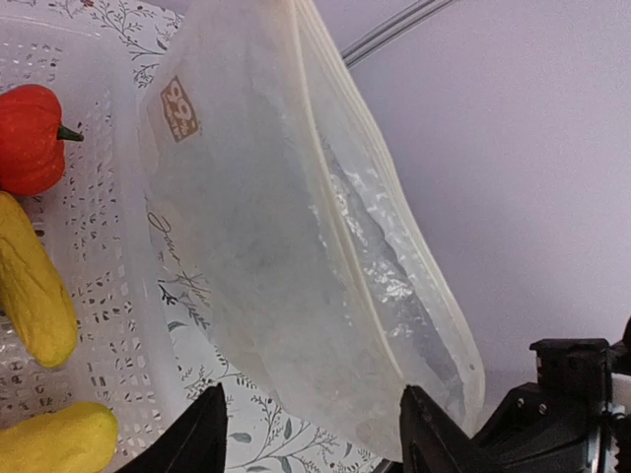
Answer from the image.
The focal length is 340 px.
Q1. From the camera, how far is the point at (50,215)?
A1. Close to 21.3 cm.

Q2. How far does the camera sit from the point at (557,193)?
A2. That's 46.8 cm.

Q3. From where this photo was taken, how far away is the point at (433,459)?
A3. About 6.4 cm.

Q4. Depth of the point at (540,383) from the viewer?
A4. Close to 17.0 cm.

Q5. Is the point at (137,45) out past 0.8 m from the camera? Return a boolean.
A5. False

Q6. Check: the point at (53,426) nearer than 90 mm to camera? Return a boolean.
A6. False

